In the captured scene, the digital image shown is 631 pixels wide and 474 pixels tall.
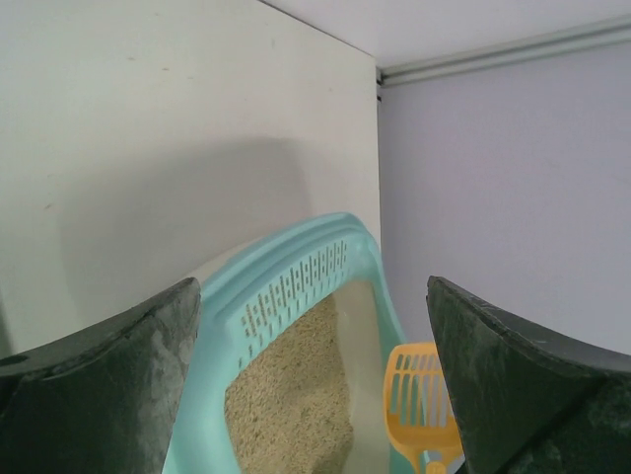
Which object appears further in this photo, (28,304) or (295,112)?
(295,112)

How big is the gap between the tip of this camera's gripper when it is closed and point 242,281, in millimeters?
156

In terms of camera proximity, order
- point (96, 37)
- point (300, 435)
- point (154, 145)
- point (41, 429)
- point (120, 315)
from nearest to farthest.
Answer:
point (41, 429) → point (120, 315) → point (96, 37) → point (154, 145) → point (300, 435)

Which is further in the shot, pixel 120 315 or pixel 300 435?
pixel 300 435

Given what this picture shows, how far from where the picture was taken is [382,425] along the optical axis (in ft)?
1.891

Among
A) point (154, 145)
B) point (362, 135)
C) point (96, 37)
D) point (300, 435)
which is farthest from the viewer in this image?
point (362, 135)

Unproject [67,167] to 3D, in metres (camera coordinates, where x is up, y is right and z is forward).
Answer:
(0.051, -0.183, 0.277)

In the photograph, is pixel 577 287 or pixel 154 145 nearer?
pixel 154 145

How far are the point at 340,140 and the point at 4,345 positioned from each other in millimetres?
473

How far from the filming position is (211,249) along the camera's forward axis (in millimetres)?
390

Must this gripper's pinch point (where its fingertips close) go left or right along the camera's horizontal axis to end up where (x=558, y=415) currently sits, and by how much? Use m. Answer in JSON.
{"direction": "right", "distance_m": 0.046}

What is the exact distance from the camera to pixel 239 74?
411mm

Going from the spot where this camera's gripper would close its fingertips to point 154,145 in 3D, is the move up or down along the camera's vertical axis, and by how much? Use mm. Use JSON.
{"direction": "up", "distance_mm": 99}

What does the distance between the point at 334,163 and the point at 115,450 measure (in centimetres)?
52.5

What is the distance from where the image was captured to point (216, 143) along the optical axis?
1.279 ft

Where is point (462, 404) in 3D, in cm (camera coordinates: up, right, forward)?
(-5.0, 4.3, 11.4)

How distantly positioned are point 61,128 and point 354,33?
42.5 centimetres

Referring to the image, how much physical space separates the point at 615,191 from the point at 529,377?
0.671 metres

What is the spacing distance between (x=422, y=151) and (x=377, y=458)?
547mm

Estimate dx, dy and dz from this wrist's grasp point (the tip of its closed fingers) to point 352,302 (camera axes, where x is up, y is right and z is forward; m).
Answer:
(-0.068, 0.048, 0.365)

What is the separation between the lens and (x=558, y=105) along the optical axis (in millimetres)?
616

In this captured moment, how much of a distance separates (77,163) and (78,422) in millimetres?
263

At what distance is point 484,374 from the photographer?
0.099 meters

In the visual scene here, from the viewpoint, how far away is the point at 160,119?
0.337 metres

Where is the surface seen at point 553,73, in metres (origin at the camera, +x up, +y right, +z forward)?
(0.265, 0.380, 0.613)

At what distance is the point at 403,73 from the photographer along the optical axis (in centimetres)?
73.7

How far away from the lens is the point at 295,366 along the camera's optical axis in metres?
0.504
